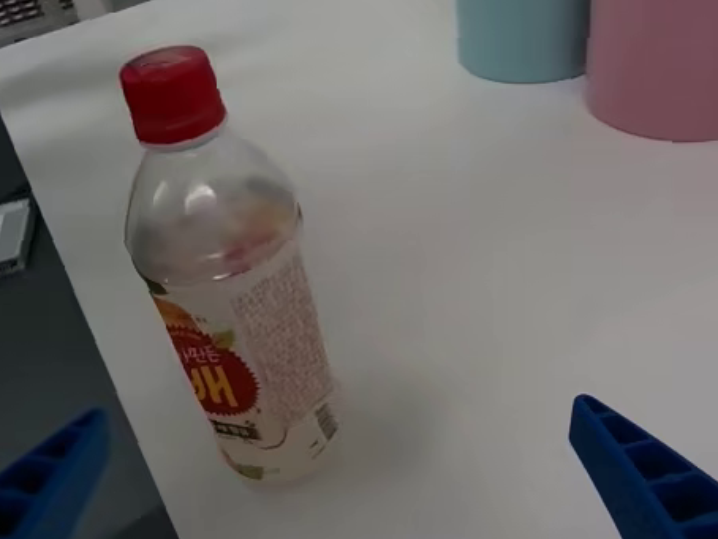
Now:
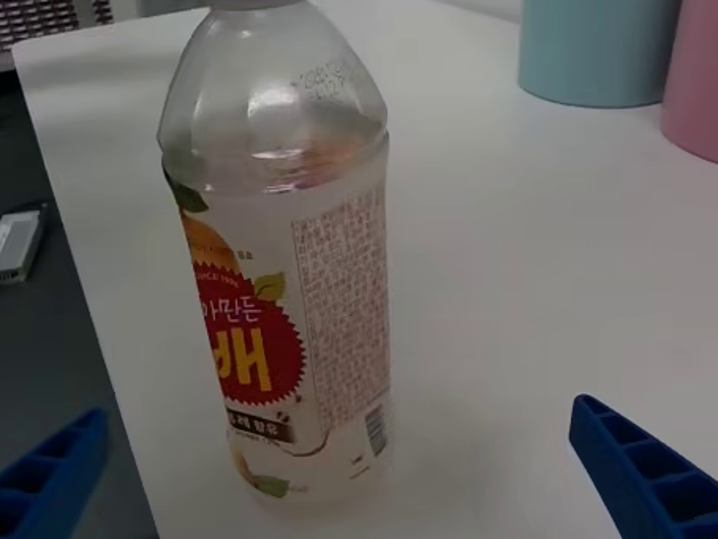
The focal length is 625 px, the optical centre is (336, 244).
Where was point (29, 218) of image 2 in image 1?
[20, 207]
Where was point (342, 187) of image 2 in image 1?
[265, 267]
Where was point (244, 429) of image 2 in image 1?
[223, 432]
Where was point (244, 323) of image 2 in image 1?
[209, 363]
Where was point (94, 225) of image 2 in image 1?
[85, 249]
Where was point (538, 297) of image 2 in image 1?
[466, 284]
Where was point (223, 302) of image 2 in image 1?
[192, 350]
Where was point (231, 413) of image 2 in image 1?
[212, 422]
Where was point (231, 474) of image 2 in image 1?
[221, 463]
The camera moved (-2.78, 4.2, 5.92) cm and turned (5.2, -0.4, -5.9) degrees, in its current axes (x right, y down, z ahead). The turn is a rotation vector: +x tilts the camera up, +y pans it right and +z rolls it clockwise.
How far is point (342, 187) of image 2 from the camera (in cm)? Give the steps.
Match in image 1: (265, 267)
Lens distortion: small
Corrected for the turn = (265, 267) rotated by (-5.2, 0.4, 5.9) degrees = (264, 317)
Parallax in y = 317 - 187 = 130 px
Pixels from centre = 317 - 244 = 73 px
Depth = (focal length * move down - pixels from centre * move ahead) / parallax = (625 * 4.2 - 73 * 5.92) / 130 = (2625 - 432.16) / 130 = 2192.84 / 130 = 16.9 cm
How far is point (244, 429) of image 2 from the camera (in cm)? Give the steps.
Match in image 1: (223, 432)
Lens distortion: small
Corrected for the turn = (223, 432) rotated by (-5.2, 0.4, 5.9) degrees = (202, 482)
Parallax in y = 482 - 429 = 53 px
Pixels from centre = 482 - 244 = 238 px
Depth = (focal length * move down - pixels from centre * move ahead) / parallax = (625 * 4.2 - 238 * 5.92) / 53 = (2625 - 1408.96) / 53 = 1216.04 / 53 = 22.9 cm
